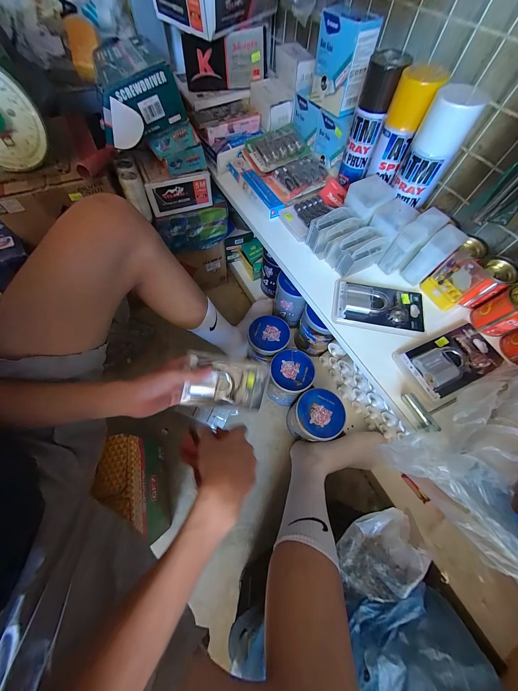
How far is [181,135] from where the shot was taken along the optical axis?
45.3 centimetres

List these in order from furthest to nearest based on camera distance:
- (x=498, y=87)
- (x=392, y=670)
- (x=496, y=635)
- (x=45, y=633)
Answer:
(x=496, y=635) → (x=498, y=87) → (x=392, y=670) → (x=45, y=633)

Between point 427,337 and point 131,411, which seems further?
point 427,337

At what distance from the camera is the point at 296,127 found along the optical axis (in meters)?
0.548

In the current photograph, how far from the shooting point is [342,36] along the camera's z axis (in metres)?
0.388

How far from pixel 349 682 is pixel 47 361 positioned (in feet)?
1.663

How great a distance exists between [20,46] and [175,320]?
0.690 m

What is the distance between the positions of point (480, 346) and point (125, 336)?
78.5 centimetres

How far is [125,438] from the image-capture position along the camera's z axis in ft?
1.439

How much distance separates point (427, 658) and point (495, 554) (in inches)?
6.84

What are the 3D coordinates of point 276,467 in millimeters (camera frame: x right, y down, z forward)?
(46, 330, 608)

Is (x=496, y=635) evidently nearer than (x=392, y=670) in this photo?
No

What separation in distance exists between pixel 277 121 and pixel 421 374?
625 millimetres

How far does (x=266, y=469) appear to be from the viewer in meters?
0.607

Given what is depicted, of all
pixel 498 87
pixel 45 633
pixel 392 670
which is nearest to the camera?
pixel 45 633

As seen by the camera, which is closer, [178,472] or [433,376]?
[433,376]

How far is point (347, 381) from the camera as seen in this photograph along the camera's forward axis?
58.8 cm

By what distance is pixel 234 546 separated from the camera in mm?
530

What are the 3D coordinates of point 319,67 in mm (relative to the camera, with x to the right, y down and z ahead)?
(119, -550, 445)

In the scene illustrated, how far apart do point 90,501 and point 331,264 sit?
566 millimetres

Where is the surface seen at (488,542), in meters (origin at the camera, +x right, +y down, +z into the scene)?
(0.276, 0.236, 0.270)

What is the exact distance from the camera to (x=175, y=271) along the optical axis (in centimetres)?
40.9

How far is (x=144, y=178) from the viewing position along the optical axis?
495 mm
